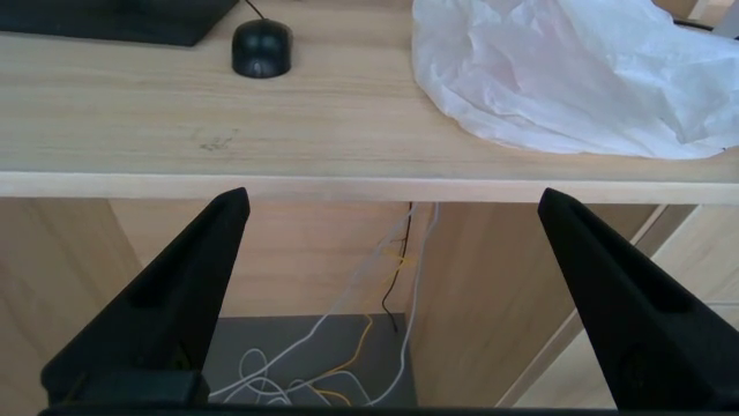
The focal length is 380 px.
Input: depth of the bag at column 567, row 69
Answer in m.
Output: 0.248 m
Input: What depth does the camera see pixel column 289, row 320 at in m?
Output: 1.210 m
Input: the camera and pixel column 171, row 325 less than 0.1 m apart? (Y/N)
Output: Y
